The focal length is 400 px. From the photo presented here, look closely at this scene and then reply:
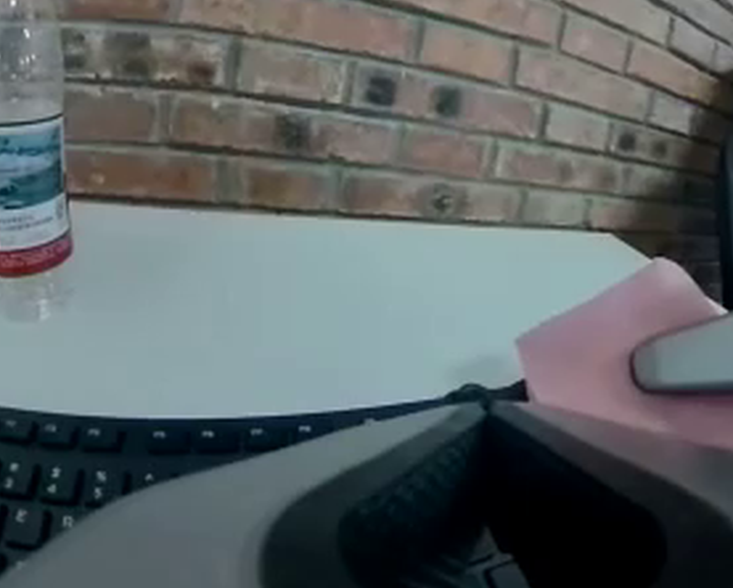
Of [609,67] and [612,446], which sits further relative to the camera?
[609,67]

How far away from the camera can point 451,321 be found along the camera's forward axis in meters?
0.314

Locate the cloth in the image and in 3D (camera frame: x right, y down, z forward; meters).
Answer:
[604,345], at (0.113, 0.029, 0.173)

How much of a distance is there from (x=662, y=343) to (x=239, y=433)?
0.185 metres

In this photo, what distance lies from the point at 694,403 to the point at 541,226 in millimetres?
419

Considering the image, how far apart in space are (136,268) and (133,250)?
0.032 metres

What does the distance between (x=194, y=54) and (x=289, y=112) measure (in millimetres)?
112

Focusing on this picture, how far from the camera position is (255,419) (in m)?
0.182

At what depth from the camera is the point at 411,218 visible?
0.480 metres

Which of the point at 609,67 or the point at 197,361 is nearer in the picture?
the point at 197,361

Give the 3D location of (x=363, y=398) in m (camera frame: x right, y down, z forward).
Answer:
(-0.003, 0.061, 0.240)

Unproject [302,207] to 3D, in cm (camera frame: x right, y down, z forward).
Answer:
(-7.3, -9.5, 45.3)

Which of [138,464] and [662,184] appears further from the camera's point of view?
[662,184]

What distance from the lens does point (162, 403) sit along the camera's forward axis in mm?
222

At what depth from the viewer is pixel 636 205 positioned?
0.525m

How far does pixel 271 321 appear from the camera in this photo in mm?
294

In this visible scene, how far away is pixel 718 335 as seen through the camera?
11.8 cm

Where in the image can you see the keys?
(22,472)

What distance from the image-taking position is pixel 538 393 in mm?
190
